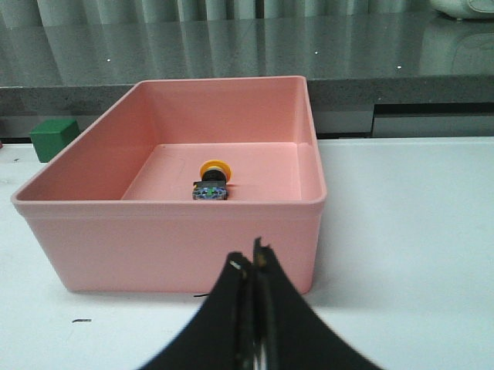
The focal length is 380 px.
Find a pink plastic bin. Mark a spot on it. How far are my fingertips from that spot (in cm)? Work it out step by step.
Where the fingertips would meet: pixel (254, 280), depth ~ 11.7 cm
Pink plastic bin: pixel (166, 204), depth ~ 27.7 cm
Forward = object depth - fingertip depth = 27.7 - 11.7 = 16.0 cm
Right of the fingertips ~ -6.0 cm
Down from the fingertips ~ -1.1 cm
Total distance = sqrt(forward**2 + right**2 + down**2) = sqrt(16.0**2 + (-6.0)**2 + (-1.1)**2) = 17.1 cm
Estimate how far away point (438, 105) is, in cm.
57.1
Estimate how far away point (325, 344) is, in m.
0.07
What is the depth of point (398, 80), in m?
0.54
